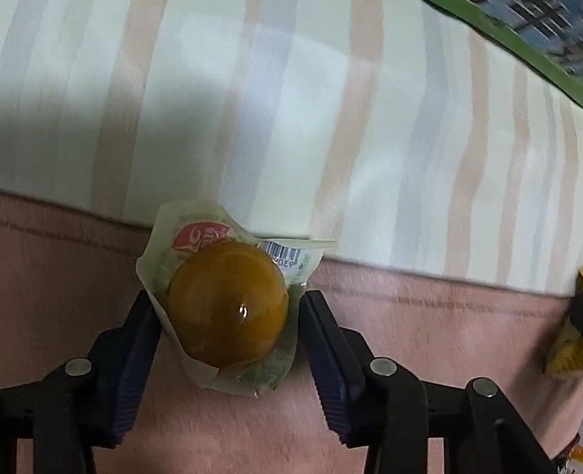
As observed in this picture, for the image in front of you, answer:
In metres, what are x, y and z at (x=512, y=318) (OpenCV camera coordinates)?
(0.107, 0.041, 0.145)

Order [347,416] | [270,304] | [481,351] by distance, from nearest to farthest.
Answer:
1. [347,416]
2. [270,304]
3. [481,351]

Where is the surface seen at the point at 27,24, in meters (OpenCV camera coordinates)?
(-0.087, -0.071, 0.080)

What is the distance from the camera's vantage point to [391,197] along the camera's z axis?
12.6cm

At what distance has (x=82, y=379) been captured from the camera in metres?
0.07

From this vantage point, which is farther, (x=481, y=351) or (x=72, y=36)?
(x=481, y=351)

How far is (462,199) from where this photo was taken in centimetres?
13.2

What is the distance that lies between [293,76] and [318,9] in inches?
1.17

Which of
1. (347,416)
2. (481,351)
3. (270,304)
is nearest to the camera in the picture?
(347,416)

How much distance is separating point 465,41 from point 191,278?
0.487 feet

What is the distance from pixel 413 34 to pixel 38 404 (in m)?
0.17

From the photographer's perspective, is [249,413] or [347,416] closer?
[347,416]

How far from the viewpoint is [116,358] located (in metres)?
0.08

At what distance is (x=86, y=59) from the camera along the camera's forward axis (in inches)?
3.49

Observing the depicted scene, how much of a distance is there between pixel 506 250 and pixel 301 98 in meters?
0.11

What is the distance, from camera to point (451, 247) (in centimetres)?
13.2

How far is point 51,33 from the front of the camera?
0.273ft

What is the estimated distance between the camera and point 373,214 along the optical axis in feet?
0.41

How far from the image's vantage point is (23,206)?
95 mm

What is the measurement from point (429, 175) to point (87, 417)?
0.13 metres

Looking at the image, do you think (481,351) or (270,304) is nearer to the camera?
(270,304)

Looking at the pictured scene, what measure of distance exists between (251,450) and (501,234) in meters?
0.14

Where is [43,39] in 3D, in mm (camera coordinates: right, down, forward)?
(-79, -64, 83)
